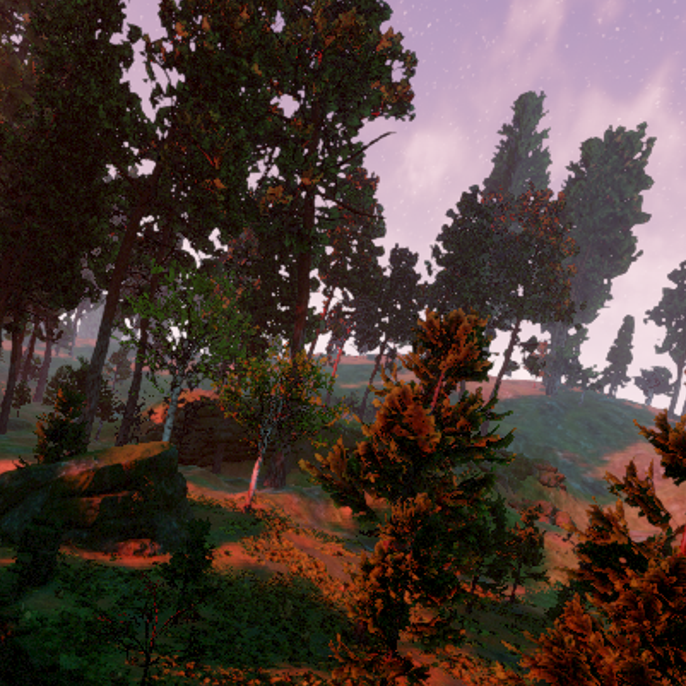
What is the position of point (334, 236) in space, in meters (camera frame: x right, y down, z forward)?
(-1.31, -11.47, 63.89)

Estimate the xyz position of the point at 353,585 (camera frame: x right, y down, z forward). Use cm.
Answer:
(49, 1237, 2655)

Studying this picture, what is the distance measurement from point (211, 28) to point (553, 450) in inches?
2618

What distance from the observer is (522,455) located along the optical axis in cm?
6581

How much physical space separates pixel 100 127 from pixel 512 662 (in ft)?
141

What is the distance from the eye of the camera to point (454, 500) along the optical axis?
20.2 m

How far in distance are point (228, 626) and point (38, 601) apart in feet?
21.4

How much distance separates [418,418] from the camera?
20.0 m

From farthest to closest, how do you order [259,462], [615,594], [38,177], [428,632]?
[38,177] → [259,462] → [428,632] → [615,594]

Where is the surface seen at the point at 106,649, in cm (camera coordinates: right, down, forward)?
(-667, 865, 1386)

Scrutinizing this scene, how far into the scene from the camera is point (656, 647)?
776 cm

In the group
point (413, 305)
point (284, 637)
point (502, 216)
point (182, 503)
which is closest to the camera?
point (284, 637)

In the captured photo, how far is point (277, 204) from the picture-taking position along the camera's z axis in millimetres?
41825

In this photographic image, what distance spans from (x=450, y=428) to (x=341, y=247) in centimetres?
4781

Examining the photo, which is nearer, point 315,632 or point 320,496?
point 315,632

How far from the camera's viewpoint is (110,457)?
23.1 m

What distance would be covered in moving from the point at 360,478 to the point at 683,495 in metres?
62.5

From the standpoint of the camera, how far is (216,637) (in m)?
16.9

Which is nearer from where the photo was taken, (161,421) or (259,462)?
(259,462)

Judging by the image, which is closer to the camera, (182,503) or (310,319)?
(182,503)

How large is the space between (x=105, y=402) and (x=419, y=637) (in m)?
50.7

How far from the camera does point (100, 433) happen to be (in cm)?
5891

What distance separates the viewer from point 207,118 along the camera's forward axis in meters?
38.2
